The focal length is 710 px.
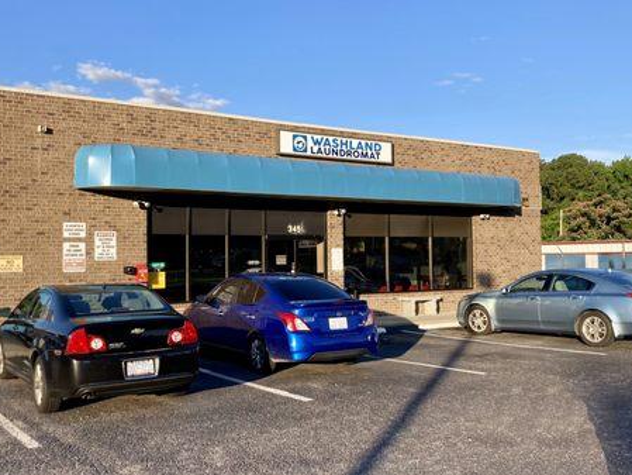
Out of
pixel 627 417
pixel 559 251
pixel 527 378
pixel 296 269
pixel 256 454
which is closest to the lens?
pixel 256 454

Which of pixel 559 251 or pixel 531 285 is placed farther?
pixel 559 251

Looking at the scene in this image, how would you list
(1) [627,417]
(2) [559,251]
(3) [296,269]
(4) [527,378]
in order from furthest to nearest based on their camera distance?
(2) [559,251] > (3) [296,269] > (4) [527,378] > (1) [627,417]

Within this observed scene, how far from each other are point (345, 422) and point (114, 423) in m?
2.36

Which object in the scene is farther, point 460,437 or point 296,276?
point 296,276

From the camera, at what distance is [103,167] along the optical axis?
1362cm

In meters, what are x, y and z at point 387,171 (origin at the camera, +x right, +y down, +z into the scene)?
(1.81, -1.67, 17.92)

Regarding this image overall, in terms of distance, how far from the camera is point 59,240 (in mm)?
13758

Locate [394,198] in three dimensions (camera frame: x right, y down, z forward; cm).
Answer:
(198, -99, 1788)

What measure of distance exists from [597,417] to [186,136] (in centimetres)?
1073

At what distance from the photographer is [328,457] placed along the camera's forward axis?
5959mm

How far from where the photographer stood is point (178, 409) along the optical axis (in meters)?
7.82

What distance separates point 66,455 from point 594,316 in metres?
9.82

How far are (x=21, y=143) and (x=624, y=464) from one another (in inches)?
460

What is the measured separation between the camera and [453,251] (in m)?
20.8

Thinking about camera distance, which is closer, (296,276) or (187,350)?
(187,350)

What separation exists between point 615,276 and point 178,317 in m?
8.73

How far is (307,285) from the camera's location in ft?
34.4

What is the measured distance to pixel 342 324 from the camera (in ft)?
31.8

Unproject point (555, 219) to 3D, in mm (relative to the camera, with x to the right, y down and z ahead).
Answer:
(25174, -1929, 75594)

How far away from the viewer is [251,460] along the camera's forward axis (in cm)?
587

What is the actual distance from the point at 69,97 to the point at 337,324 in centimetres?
785

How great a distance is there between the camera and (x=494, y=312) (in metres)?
14.5
